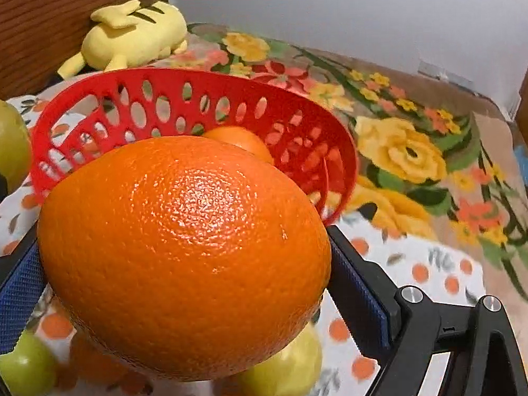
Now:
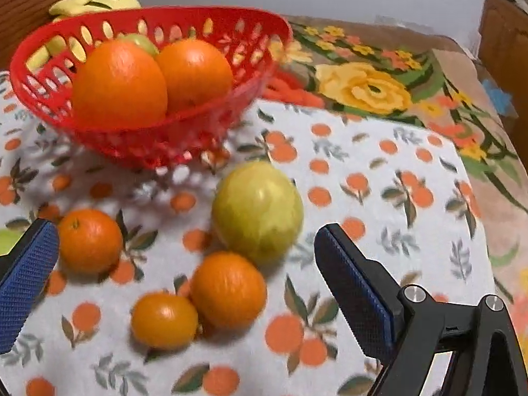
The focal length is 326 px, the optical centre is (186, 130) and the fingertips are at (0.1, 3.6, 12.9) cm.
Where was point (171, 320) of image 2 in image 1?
out of view
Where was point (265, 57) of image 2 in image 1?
[320, 170]
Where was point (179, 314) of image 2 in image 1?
out of view
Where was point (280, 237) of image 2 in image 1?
out of view
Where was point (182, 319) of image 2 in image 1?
out of view
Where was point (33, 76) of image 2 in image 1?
[57, 148]
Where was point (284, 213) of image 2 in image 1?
[303, 377]
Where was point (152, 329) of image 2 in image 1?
out of view
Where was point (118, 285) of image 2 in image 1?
[127, 395]
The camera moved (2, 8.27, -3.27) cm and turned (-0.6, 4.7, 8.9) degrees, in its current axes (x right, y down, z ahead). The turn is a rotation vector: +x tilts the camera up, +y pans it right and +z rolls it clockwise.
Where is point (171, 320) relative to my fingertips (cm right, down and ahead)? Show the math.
In image 1: out of view, so can't triangulate
Depth ≈ 15.4 cm
Right of the camera ≈ -0.8 cm
Down from the camera ≈ 10.2 cm
Offset = (right, down, depth) - fingertips = (-0.8, 10.2, 15.4) - (0.1, 3.6, 12.9) = (-0.9, 6.6, 2.5) cm
Would closing now pinch that exact spot? no
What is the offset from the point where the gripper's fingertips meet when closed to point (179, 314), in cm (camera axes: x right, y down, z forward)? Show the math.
In image 1: out of view, so can't triangulate
Depth ≈ 15.7 cm
Right of the camera ≈ -0.4 cm
Down from the camera ≈ 10.0 cm
Offset = (right, down, depth) - fingertips = (-0.4, 10.0, 15.7) - (0.1, 3.6, 12.9) = (-0.5, 6.4, 2.8) cm
Would closing now pinch that exact spot? no
